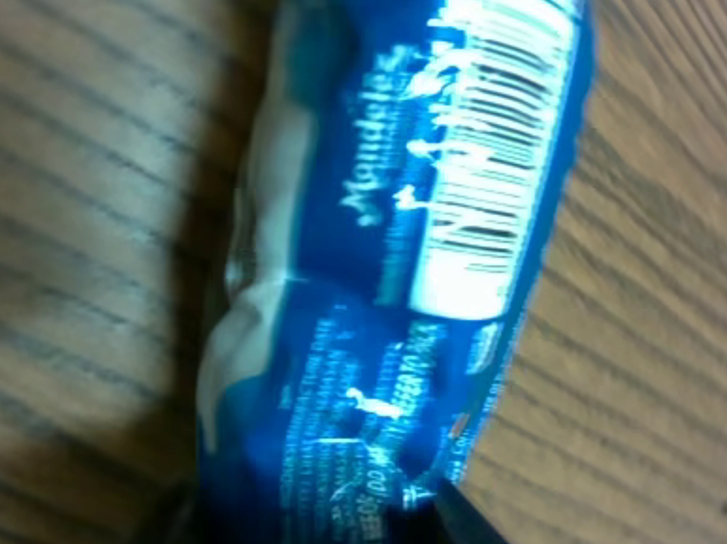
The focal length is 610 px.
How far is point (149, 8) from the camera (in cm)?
8.9
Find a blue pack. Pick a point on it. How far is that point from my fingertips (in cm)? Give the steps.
Where the fingertips would meet: at (309, 507), depth ≈ 9.5 cm
Blue pack: at (422, 113), depth ≈ 6.9 cm
Forward = object depth - fingertip depth = 6.9 - 9.5 = -2.6 cm
Right of the fingertips ≈ 1.3 cm
Down from the fingertips ≈ -5.4 cm
Straight-line distance = sqrt(forward^2 + right^2 + down^2) = sqrt((-2.6)^2 + 1.3^2 + (-5.4)^2) = 6.1 cm
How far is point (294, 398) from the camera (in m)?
0.072
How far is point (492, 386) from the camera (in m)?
0.084
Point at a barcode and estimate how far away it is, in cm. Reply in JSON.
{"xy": [498, 110], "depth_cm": 7.1}
